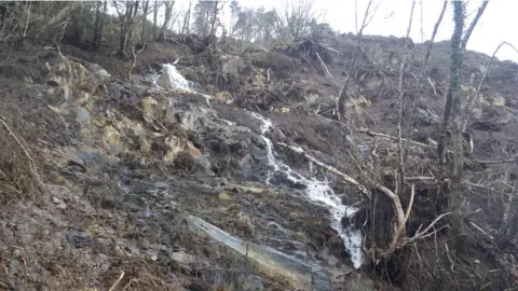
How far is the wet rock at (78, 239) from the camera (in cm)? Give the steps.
Edge pixels: (66, 237), (91, 237)
Real size ≈ 29.2 cm
Size in the image = 91 - 66 = 25 px
Focal length ≈ 440 px
Depth = focal length * real size / size in the image = 440 * 29.2 / 25 = 513.9 cm
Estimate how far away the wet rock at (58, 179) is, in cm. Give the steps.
Edge pixels: (49, 174), (64, 184)
Real size ≈ 26.5 cm
Size in the image = sqrt((64 - 49)^2 + (184 - 174)^2) = 18 px
Depth = focal length * real size / size in the image = 440 * 26.5 / 18 = 647.8 cm
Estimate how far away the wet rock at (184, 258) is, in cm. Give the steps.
Edge pixels: (170, 253), (195, 262)
Real size ≈ 33.1 cm
Size in the image = sqrt((195 - 170)^2 + (262 - 253)^2) = 27 px
Depth = focal length * real size / size in the image = 440 * 33.1 / 27 = 539.4 cm
